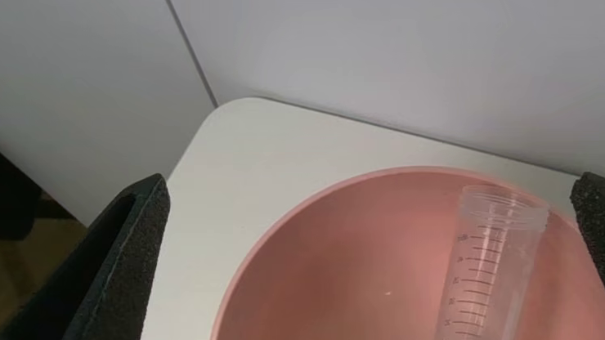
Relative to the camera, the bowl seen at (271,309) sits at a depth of 218 mm.
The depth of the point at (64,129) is 531 mm.
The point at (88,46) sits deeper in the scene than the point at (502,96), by 117 mm.
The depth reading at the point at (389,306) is 246 mm.
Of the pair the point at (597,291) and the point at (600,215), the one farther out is the point at (597,291).
